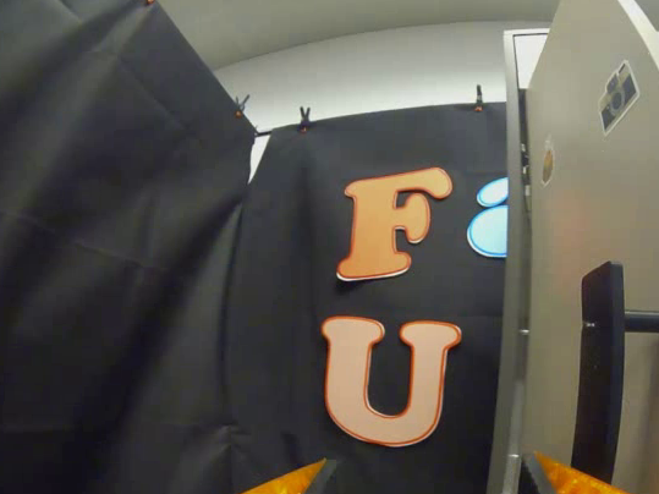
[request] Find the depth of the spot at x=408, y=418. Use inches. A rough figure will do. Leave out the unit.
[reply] 30
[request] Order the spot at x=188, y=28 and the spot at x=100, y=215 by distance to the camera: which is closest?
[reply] spot at x=100, y=215
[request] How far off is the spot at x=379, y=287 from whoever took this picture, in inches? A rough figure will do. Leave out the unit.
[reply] 35
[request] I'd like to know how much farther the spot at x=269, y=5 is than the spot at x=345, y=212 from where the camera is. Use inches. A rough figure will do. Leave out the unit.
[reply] 31
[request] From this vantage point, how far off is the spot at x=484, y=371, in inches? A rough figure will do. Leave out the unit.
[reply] 28
